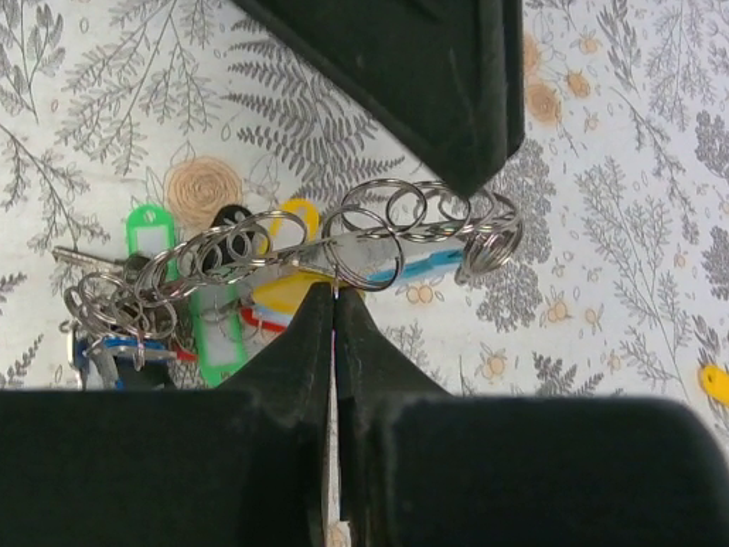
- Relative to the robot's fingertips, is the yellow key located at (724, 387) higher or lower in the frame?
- lower
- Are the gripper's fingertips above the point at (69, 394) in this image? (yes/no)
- yes
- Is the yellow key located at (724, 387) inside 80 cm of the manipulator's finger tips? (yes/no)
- yes
